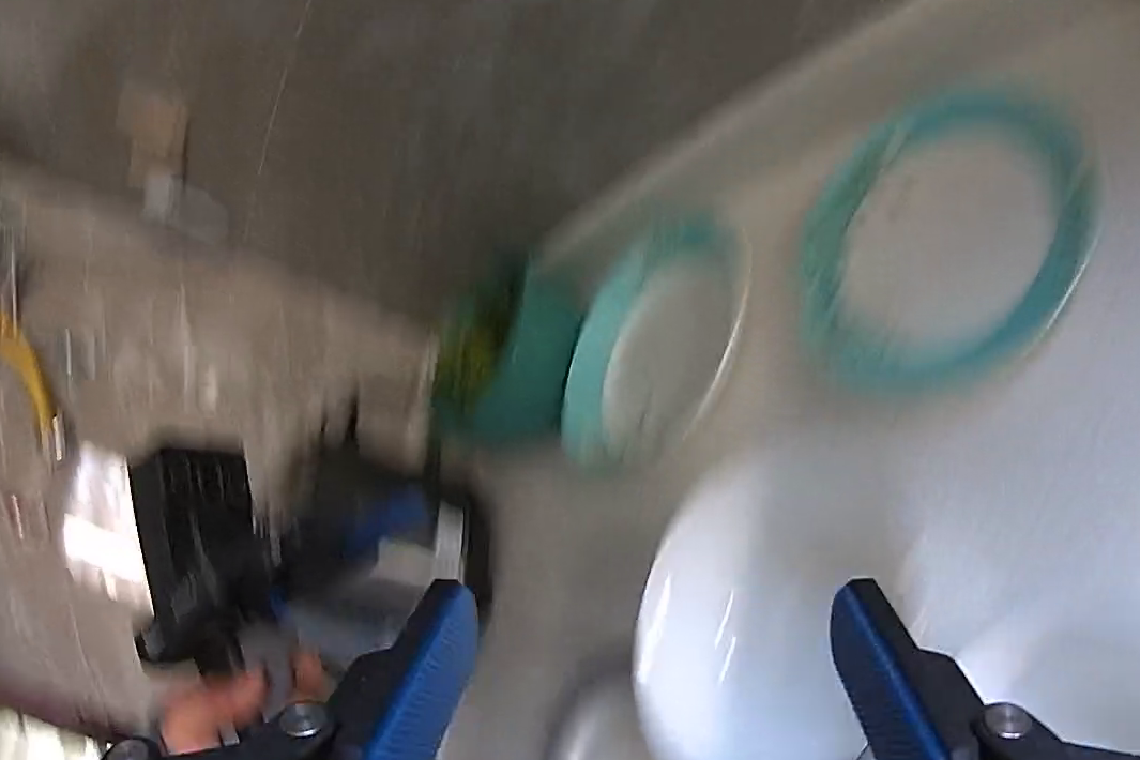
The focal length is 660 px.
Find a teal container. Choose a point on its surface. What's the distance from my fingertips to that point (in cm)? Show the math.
Where the fingertips would meet: pixel (653, 603), depth: about 12.9 cm
Teal container: pixel (518, 405), depth: about 54.7 cm
Forward = object depth - fingertip depth = 54.7 - 12.9 = 41.8 cm
Right of the fingertips: about -11.0 cm
Down from the fingertips: about -5.0 cm
Total distance = sqrt(forward^2 + right^2 + down^2) = sqrt(41.8^2 + (-11.0)^2 + (-5.0)^2) = 43.5 cm
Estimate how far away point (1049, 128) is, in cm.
27.7
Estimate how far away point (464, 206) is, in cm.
63.3
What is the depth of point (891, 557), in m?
0.286
